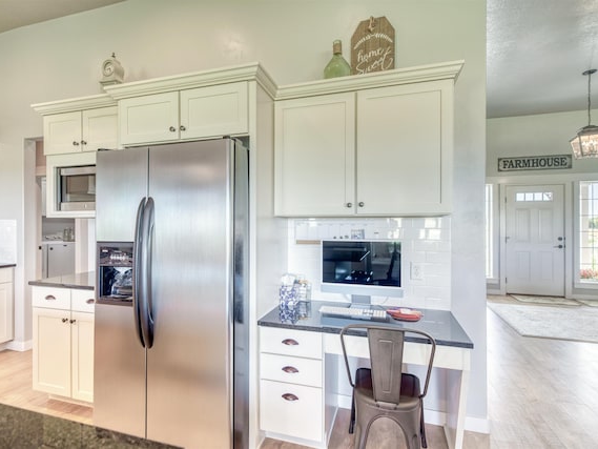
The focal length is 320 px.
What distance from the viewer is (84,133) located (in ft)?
8.59

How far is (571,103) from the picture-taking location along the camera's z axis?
5359 millimetres

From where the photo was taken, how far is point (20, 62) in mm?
3420

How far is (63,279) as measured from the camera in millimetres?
2518

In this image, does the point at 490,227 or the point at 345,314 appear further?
the point at 490,227

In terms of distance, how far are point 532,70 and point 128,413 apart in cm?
567

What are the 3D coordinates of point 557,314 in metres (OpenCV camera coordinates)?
(3.90, 1.36, 4.78)

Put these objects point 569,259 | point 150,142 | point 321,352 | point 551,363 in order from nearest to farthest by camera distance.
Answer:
point 321,352, point 150,142, point 551,363, point 569,259

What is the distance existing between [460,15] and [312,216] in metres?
1.71

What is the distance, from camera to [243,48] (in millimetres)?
2622

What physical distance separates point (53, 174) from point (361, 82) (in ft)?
8.69

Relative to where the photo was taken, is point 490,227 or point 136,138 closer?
point 136,138

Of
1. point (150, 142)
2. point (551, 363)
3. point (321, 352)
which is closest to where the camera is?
point (321, 352)

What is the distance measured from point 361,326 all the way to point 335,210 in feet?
2.58

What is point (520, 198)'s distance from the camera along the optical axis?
20.0 feet

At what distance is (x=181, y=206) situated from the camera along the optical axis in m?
1.81

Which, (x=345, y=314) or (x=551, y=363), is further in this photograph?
(x=551, y=363)

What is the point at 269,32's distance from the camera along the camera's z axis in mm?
2544

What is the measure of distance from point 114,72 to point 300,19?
1.58 metres

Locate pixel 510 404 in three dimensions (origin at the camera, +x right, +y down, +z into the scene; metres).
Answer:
(1.67, 1.42, 2.51)

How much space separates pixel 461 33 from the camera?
2181 mm

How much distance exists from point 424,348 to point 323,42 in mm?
2232

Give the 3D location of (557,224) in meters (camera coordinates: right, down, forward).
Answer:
(4.81, 0.00, 5.90)
